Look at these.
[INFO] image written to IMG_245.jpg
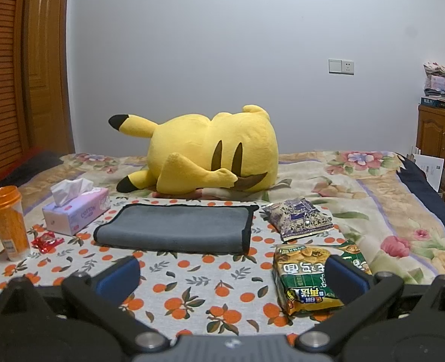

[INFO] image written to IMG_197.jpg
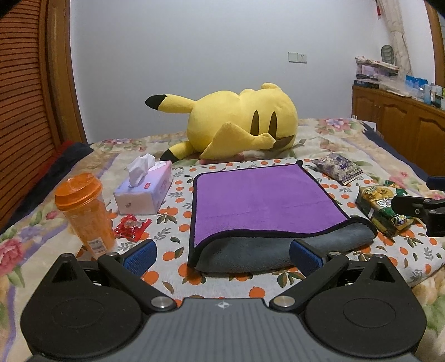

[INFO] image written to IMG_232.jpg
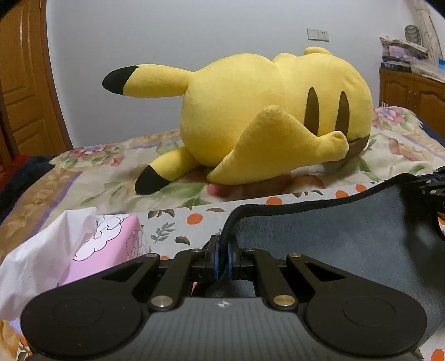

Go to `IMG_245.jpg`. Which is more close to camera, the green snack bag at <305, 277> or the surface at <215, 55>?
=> green snack bag at <305, 277>
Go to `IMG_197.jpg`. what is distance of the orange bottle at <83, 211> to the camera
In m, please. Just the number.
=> 0.24
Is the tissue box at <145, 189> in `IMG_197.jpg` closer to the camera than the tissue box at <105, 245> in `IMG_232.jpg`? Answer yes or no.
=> No
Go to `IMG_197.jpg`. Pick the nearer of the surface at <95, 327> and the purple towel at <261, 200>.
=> surface at <95, 327>
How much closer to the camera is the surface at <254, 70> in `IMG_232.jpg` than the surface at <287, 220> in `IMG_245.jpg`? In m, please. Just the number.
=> 0.24
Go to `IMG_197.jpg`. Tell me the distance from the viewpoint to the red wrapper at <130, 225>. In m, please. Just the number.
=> 0.35
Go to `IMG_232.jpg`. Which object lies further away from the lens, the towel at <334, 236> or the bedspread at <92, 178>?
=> bedspread
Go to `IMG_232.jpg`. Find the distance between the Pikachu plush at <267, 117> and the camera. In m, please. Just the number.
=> 0.22
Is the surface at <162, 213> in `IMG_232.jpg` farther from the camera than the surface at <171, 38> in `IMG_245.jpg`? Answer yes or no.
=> No
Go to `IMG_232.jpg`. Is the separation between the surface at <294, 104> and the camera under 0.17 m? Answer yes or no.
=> No
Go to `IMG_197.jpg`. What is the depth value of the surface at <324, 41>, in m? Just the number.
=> 1.28
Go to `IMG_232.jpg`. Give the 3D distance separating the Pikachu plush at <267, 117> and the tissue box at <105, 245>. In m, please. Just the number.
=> 0.21
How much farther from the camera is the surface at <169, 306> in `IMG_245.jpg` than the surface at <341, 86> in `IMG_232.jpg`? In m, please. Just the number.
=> 0.07
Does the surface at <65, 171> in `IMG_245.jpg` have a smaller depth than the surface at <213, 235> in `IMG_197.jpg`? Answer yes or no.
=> No
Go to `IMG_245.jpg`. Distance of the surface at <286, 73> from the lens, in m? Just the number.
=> 1.63
